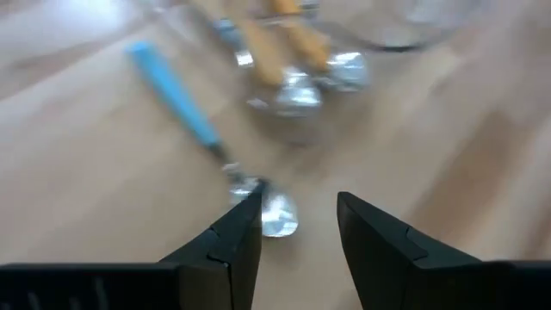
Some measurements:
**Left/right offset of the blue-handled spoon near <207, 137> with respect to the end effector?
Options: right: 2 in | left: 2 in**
left: 2 in

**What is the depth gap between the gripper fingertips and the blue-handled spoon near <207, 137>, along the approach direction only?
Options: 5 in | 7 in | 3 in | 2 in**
3 in

